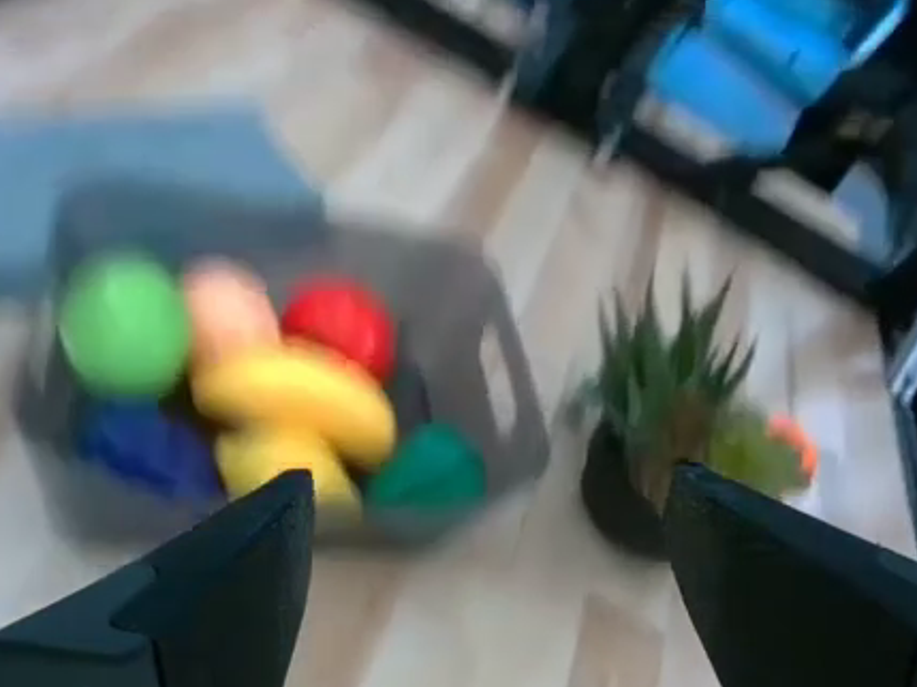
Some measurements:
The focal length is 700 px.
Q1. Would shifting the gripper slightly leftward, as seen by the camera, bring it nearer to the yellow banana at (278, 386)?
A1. Yes

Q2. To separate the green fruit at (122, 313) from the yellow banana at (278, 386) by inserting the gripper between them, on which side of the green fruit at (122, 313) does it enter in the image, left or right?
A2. Right

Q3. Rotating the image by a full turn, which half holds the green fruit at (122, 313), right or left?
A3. Left

